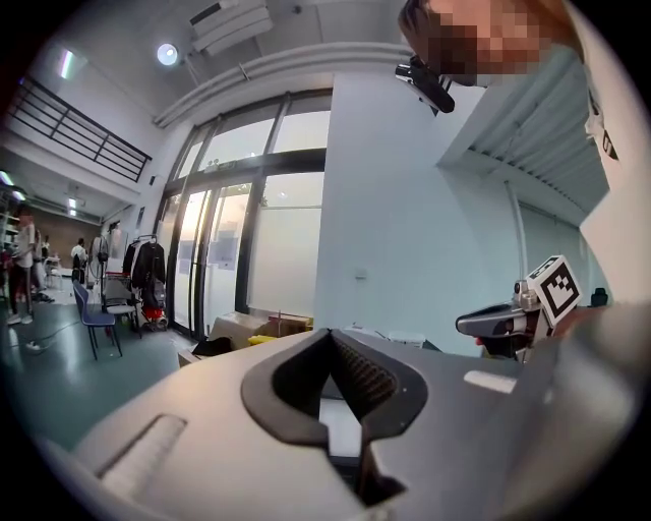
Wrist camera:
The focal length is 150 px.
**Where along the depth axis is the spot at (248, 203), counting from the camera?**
About 69.8 in from the camera.

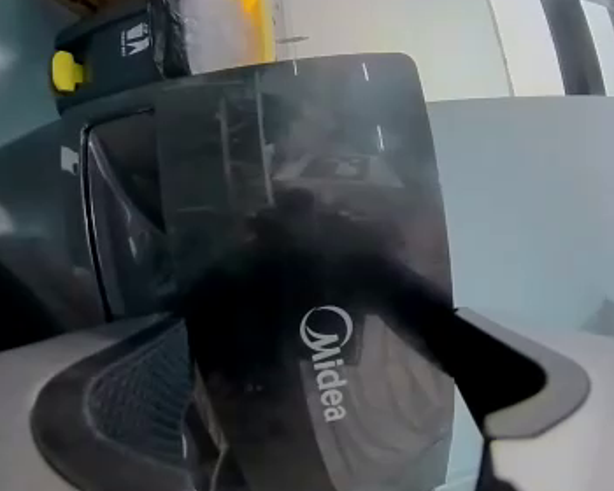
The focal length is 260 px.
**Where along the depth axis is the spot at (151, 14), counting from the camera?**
About 18.8 in from the camera.

